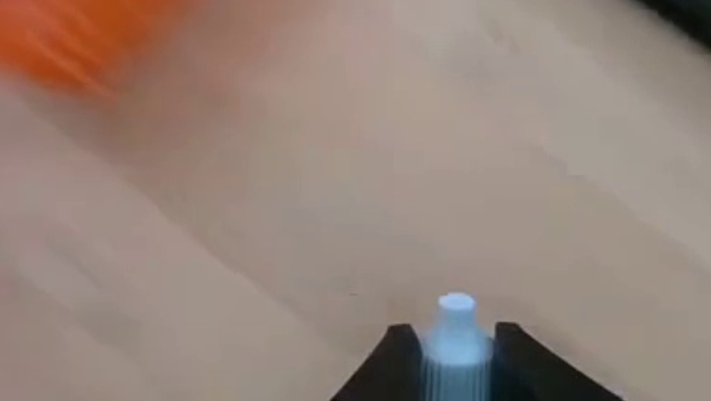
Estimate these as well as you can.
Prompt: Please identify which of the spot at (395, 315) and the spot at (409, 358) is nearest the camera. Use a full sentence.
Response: Of the spot at (409, 358) and the spot at (395, 315), the one nearer the lens is the spot at (409, 358).

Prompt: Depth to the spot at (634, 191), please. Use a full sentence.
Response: The estimated depth of the spot at (634, 191) from the camera is 20.0 cm.

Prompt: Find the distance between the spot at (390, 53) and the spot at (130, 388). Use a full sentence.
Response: The spot at (130, 388) lies at a distance from the spot at (390, 53) of about 14.3 cm.

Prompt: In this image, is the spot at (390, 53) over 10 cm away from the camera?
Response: Yes

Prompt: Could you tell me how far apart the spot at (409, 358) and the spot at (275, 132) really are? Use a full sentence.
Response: The vector from the spot at (409, 358) to the spot at (275, 132) has a length of 13.9 cm.

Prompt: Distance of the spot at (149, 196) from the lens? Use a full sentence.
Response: In this image, the depth of the spot at (149, 196) is roughly 21.3 cm.

